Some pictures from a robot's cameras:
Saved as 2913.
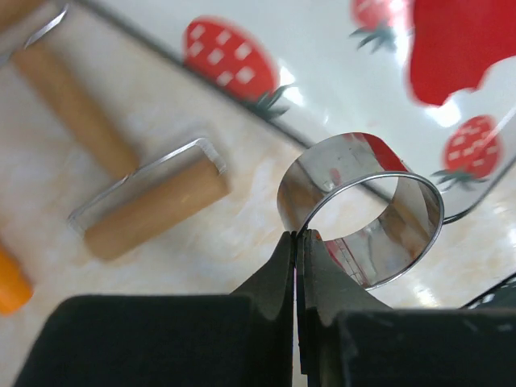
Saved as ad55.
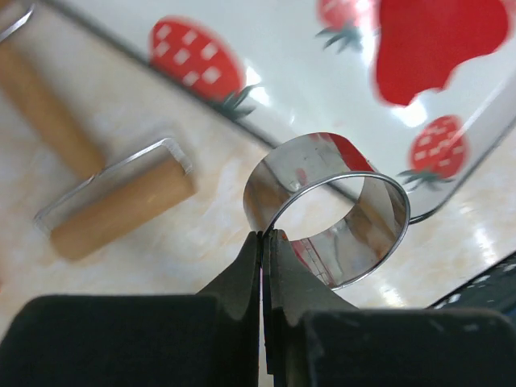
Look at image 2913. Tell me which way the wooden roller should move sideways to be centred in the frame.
right
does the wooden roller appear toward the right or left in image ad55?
left
